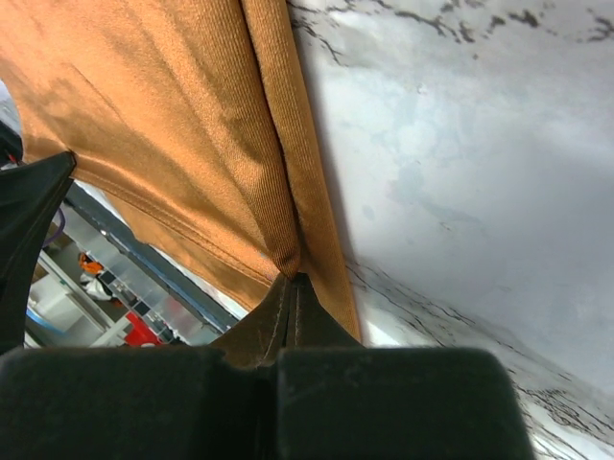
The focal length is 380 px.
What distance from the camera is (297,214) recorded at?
117mm

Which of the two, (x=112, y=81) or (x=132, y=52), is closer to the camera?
(x=132, y=52)

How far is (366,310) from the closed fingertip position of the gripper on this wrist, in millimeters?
30

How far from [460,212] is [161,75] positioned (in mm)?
96

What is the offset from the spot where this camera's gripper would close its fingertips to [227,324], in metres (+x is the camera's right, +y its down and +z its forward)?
(-0.075, 0.072, 0.225)

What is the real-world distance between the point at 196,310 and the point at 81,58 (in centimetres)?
29.9

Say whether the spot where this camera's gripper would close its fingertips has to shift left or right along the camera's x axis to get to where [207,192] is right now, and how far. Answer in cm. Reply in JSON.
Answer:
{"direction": "left", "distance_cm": 3.4}

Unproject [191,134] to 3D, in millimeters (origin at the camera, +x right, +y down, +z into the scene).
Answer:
(-40, -33, 128)

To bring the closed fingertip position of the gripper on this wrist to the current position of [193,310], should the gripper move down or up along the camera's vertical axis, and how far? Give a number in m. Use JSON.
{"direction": "down", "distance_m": 0.070}

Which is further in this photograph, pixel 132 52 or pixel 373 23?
pixel 132 52

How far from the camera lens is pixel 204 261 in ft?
0.774

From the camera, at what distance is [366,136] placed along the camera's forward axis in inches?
3.31

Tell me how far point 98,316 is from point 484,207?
2319mm

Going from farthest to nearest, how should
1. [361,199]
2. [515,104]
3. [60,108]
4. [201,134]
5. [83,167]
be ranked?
[83,167] → [60,108] → [201,134] → [361,199] → [515,104]

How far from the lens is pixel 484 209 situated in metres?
0.077

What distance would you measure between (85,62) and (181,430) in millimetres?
161

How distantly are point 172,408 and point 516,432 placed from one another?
0.028 metres

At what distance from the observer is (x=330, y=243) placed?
11.7cm

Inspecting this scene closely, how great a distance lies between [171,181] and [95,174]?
101mm

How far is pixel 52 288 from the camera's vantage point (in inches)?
78.98

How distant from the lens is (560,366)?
95 millimetres

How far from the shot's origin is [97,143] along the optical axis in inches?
7.94

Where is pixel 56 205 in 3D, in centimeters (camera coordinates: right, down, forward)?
(-16.3, -1.7, 23.9)

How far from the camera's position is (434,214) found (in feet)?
0.286

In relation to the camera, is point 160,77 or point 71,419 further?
point 160,77

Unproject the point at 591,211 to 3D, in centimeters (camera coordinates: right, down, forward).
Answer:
(4.8, -0.4, 6.3)

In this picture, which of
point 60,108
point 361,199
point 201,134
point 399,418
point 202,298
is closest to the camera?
point 399,418
